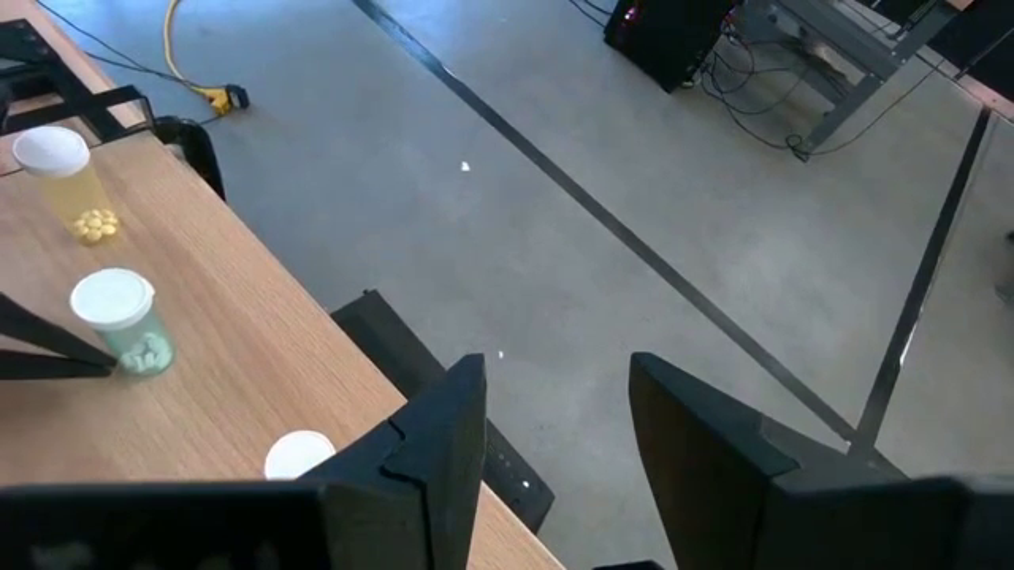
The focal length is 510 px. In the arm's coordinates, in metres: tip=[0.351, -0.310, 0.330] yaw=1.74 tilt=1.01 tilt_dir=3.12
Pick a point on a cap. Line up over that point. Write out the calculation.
Cap: at (304, 448)
Spot straight below the gripper: (428, 534)
Offset right in the picture ~ -0.061 m
Offset up in the picture ~ 0.017 m
Picture right, in the arm's axes = (cos(yaw), sin(yaw)) = (cos(1.74), sin(1.74)) = (-0.168, 0.986)
Picture up, in the arm's axes = (-sin(yaw), cos(yaw)) = (-0.986, -0.168)
Move = offset right * picture right + offset up * picture up = -0.061 * (-0.168, 0.986) + 0.017 * (-0.986, -0.168) = (-0.007, -0.063) m
Goal = tip + move = (0.351, -0.310) + (-0.007, -0.063) = (0.344, -0.373) m
Distance to move = sqrt((-0.007)**2 + (-0.063)**2) = 0.063 m
Already lined up (within 0.02 m)? 0.063 >= 0.02, so no
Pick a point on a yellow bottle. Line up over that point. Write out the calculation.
Yellow bottle: at (51, 148)
Spot straight below the gripper: (428, 534)
Offset right in the picture ~ -0.203 m
Offset up in the picture ~ 0.138 m
Picture right, in the arm's axes = (cos(yaw), sin(yaw)) = (cos(1.74), sin(1.74)) = (-0.168, 0.986)
Picture up, in the arm's axes = (-sin(yaw), cos(yaw)) = (-0.986, -0.168)
Move = offset right * picture right + offset up * picture up = -0.203 * (-0.168, 0.986) + 0.138 * (-0.986, -0.168) = (-0.102, -0.223) m
Goal = tip + move = (0.351, -0.310) + (-0.102, -0.223) = (0.249, -0.533) m
Distance to move = sqrt((-0.102)**2 + (-0.223)**2) = 0.245 m
Already lined up (within 0.02 m)? 0.245 >= 0.02, so no
